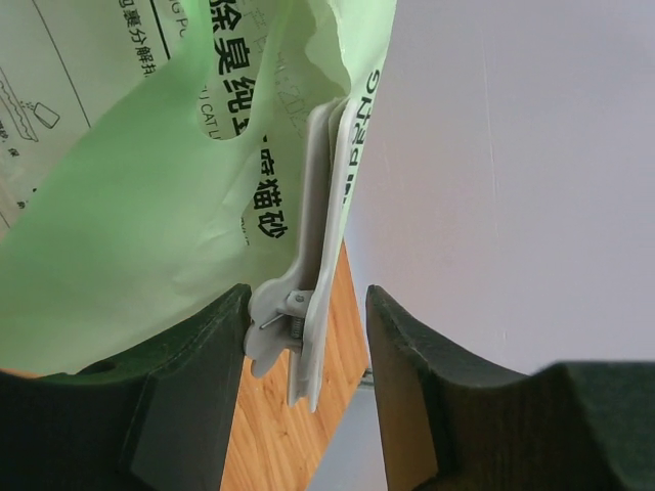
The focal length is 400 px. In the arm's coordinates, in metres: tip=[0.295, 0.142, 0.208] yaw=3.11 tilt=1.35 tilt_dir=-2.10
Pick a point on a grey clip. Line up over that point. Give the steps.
Grey clip: at (319, 247)
Where the gripper would land: (13, 297)
Error right in the image ≈ -0.014 m (measured in the arm's xy plane; from this camera angle, the point appears right of the landing spot)
Error up in the image ≈ 0.016 m
Image right, in the arm's axes = (cos(yaw), sin(yaw)) = (cos(3.11), sin(3.11)) = (-1.000, 0.032)
Image up, in the arm's axes = (-sin(yaw), cos(yaw)) = (-0.032, -1.000)
Move = error right × image right + error up × image up = -0.014 × (-1.000, 0.032) + 0.016 × (-0.032, -1.000) = (0.013, -0.016) m
New position = tip + move = (0.295, 0.142) + (0.013, -0.016) = (0.308, 0.126) m
Distance to move = √(0.013² + (-0.016)²) = 0.021 m
Lined up before moving (within 0.02 m)? 0.021 ≥ 0.02, so no
